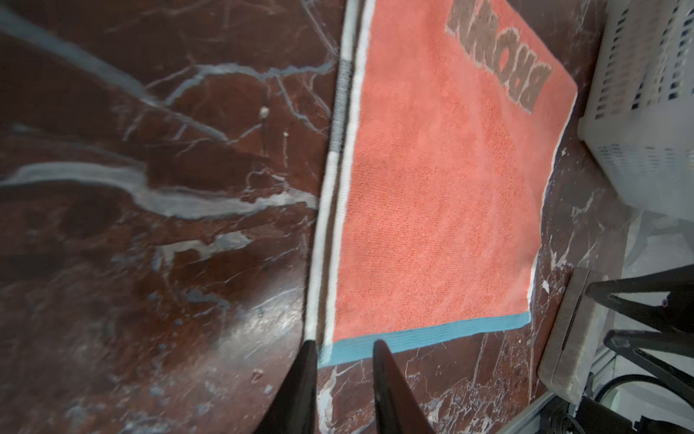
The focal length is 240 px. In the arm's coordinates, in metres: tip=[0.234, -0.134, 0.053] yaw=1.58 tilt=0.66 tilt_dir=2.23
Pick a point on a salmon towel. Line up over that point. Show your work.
Salmon towel: at (454, 107)
Spot straight below the gripper: (299, 309)
Error right in the image: about 0.107 m
Error up in the image: about 0.113 m
Image right, in the arm's axes = (cos(yaw), sin(yaw)) = (cos(1.58), sin(1.58)) = (-0.009, 1.000)
Image up, in the arm's axes = (-sin(yaw), cos(yaw)) = (-1.000, -0.009)
Move = error right * image right + error up * image up = 0.107 * (-0.009, 1.000) + 0.113 * (-1.000, -0.009) = (-0.114, 0.106) m
New position = tip + move = (0.234, -0.134) + (-0.114, 0.106) = (0.120, -0.028) m
Length of the move = sqrt((-0.114)^2 + 0.106^2) = 0.156 m
Lined up before the move (within 0.02 m)? 0.156 >= 0.02, so no
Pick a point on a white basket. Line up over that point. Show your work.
White basket: at (613, 128)
Spot straight below the gripper: (299, 309)
Error right in the image: about 0.365 m
Error up in the image: about 0.129 m
Image right, in the arm's axes = (cos(yaw), sin(yaw)) = (cos(1.58), sin(1.58)) = (-0.009, 1.000)
Image up, in the arm's axes = (-sin(yaw), cos(yaw)) = (-1.000, -0.009)
Move = error right * image right + error up * image up = 0.365 * (-0.009, 1.000) + 0.129 * (-1.000, -0.009) = (-0.132, 0.364) m
New position = tip + move = (0.234, -0.134) + (-0.132, 0.364) = (0.102, 0.230) m
Length of the move = sqrt((-0.132)^2 + 0.364^2) = 0.387 m
Lined up before the move (within 0.02 m)? 0.387 >= 0.02, so no
